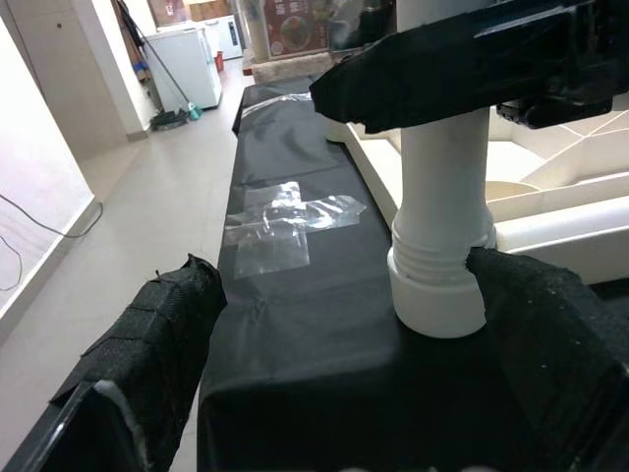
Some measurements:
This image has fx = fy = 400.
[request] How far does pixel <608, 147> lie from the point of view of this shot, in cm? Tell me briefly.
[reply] Approximately 29.8 cm.
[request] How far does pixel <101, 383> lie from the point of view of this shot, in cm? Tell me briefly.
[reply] Approximately 5.8 cm.
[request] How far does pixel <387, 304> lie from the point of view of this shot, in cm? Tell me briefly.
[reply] Approximately 24.9 cm.
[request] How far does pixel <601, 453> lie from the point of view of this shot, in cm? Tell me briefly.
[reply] Approximately 6.3 cm.
